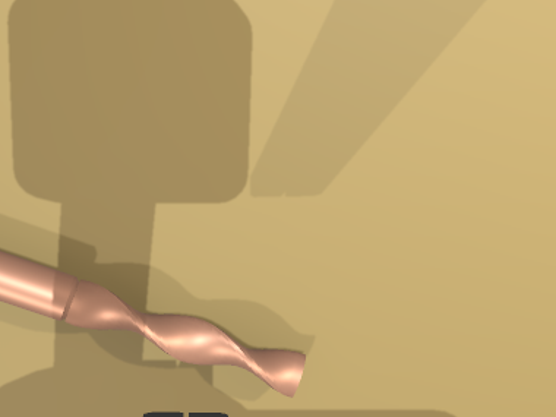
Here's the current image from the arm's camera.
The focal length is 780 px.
Prompt: Is the spot at pixel (370,215) less than 30 centimeters from the camera?
A: Yes
B: No
Response: A

Prompt: Need depth of the spot at pixel (87,230) from the camera.
A: 17 centimeters
B: 4 centimeters
C: 33 centimeters
D: 9 centimeters
Response: A

Prompt: More than 30 centimeters between the camera and the spot at pixel (15,343)?
A: No
B: Yes
Response: A

Prompt: Find the distance between the spot at pixel (109,234) and the camera.
A: 17 centimeters
B: 11 centimeters
C: 7 centimeters
Response: A

